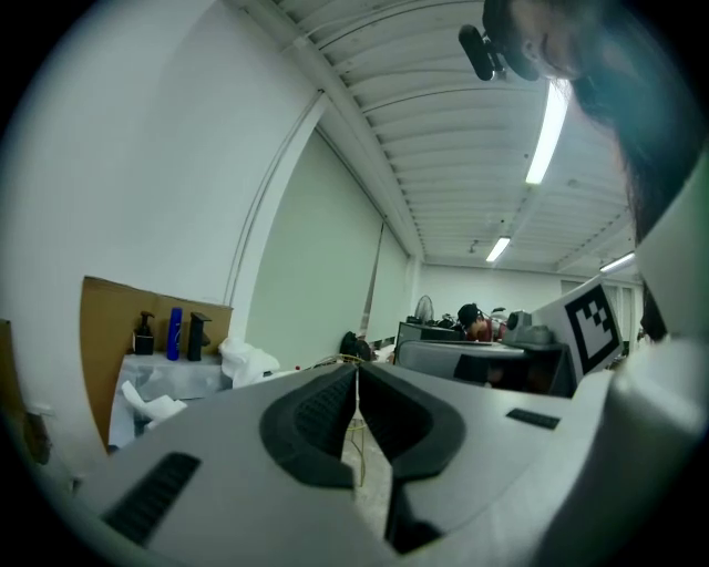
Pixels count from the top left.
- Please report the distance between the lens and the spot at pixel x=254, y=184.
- Approximately 0.68 m
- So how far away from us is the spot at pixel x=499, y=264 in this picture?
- Approximately 3.55 m
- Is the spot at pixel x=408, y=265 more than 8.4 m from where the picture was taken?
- No
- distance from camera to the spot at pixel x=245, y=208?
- Approximately 0.67 m
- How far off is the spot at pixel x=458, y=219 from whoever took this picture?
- Approximately 2.60 m
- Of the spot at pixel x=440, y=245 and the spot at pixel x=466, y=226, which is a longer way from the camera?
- The spot at pixel x=440, y=245
